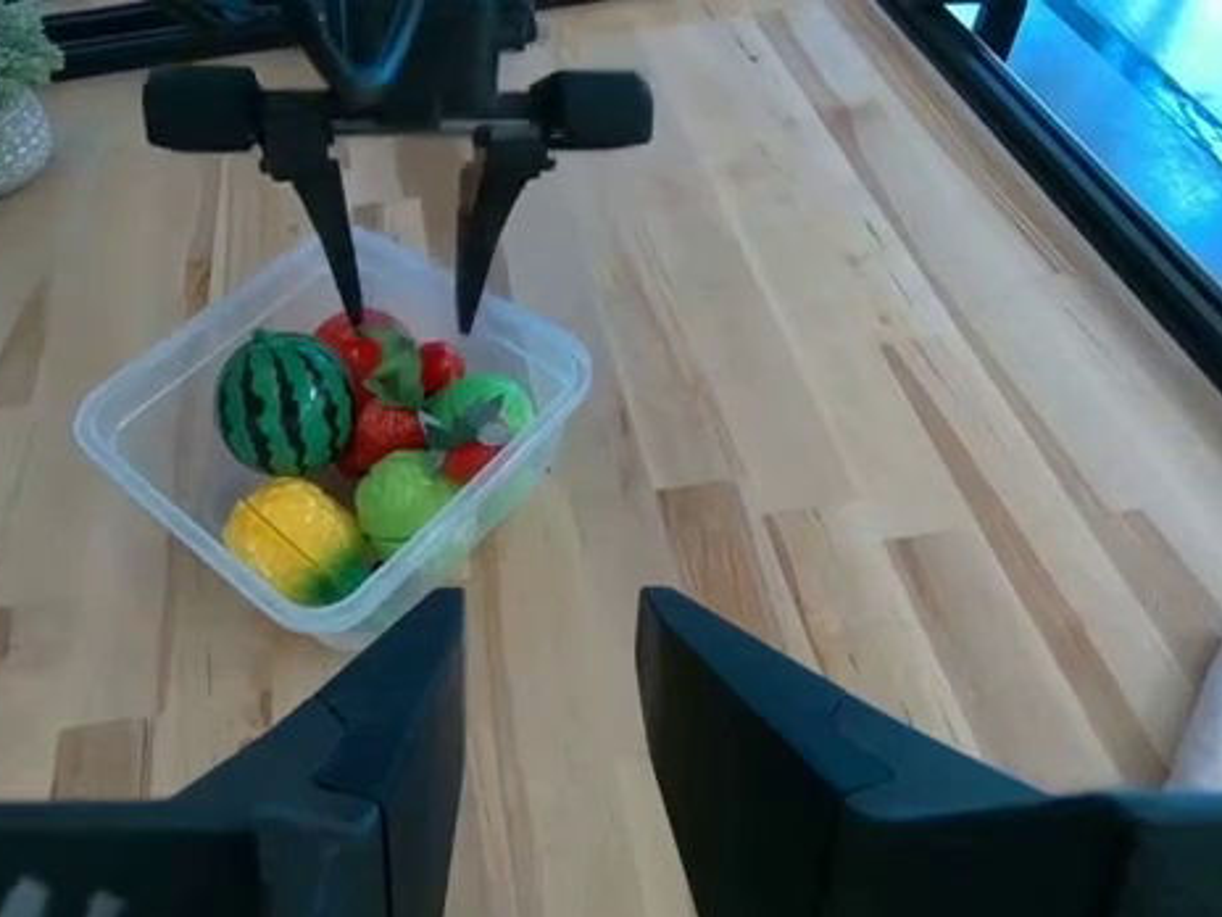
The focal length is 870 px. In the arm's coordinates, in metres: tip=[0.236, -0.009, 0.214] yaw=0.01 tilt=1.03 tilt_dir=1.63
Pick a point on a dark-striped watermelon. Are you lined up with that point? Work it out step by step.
Dark-striped watermelon: pixel (283, 404)
Where the gripper would land if it went straight down: below the picture
Gap right in the picture: about -0.111 m
Gap up in the picture: about 0.199 m
Picture right, in the arm's axes = (cos(yaw), sin(yaw)) = (cos(0.01), sin(0.01)) = (1.000, 0.010)
Picture up, in the arm's axes = (-sin(yaw), cos(yaw)) = (-0.010, 1.000)
Move = gap right * picture right + gap up * picture up = -0.111 * (1.000, 0.010) + 0.199 * (-0.010, 1.000) = (-0.113, 0.198) m
Target = tip + move = (0.236, -0.009) + (-0.113, 0.198) = (0.123, 0.189) m
Length of the move = sqrt((-0.113)^2 + 0.198^2) = 0.228 m
Lined up (within 0.02 m)? 0.228 >= 0.02, so no
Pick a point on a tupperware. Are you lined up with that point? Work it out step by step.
Tupperware: pixel (551, 357)
Where the gripper would land if it went straight down: below the picture
Gap right in the picture: about 0.003 m
Gap up in the picture: about 0.223 m
Picture right, in the arm's axes = (cos(yaw), sin(yaw)) = (cos(0.01), sin(0.01)) = (1.000, 0.010)
Picture up, in the arm's axes = (-sin(yaw), cos(yaw)) = (-0.010, 1.000)
Move = gap right * picture right + gap up * picture up = 0.003 * (1.000, 0.010) + 0.223 * (-0.010, 1.000) = (0.001, 0.223) m
Target = tip + move = (0.236, -0.009) + (0.001, 0.223) = (0.237, 0.214) m
Length of the move = sqrt(0.001^2 + 0.223^2) = 0.223 m
Lined up (within 0.02 m)? 0.223 >= 0.02, so no
